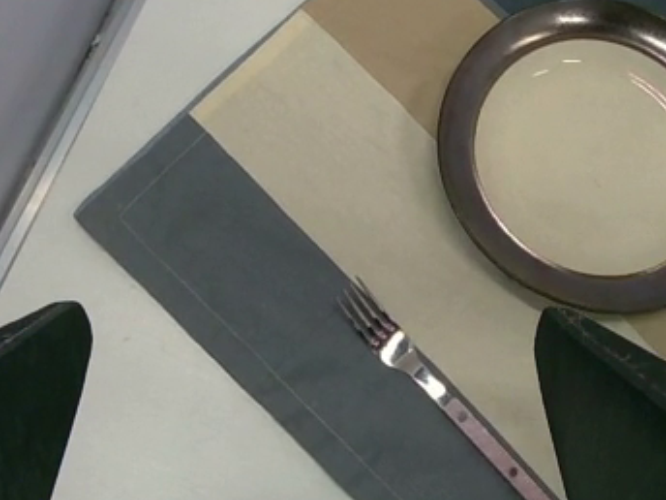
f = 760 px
left shift needed to align gripper with the dark-rimmed cream plate near [599, 152]? True or false? False
Please tell me the depth of the dark-rimmed cream plate near [599, 152] as seen from the camera. I'd estimate 20.4 inches.
